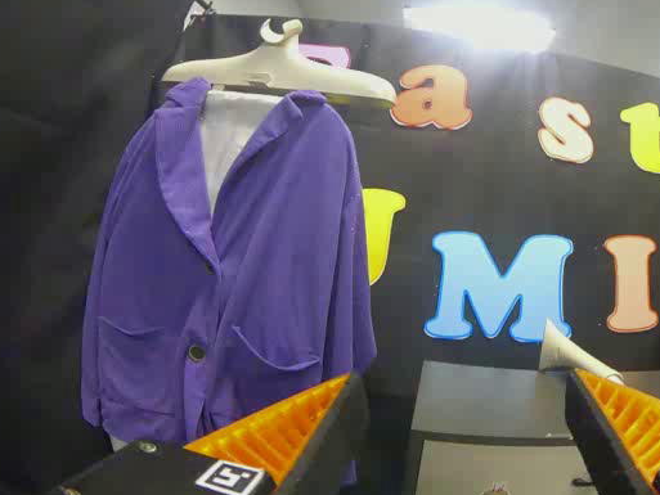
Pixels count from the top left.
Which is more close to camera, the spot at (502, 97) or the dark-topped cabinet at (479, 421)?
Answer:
dark-topped cabinet at (479, 421)
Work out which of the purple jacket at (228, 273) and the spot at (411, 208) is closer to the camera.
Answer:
purple jacket at (228, 273)
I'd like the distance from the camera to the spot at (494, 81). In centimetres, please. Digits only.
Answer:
105.4
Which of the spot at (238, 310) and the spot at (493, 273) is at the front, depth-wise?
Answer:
spot at (238, 310)
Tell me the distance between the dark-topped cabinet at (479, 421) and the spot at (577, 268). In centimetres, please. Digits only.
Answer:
65.7
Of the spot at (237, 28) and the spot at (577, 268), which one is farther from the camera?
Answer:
spot at (237, 28)
